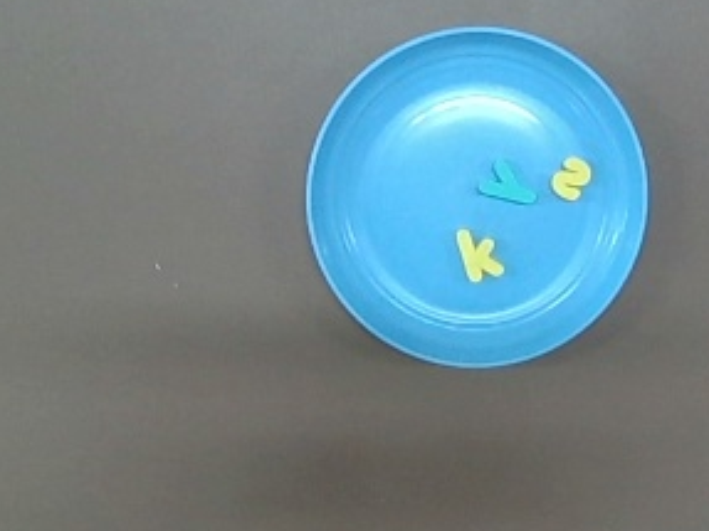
The width across the blue plate works out to 20cm.
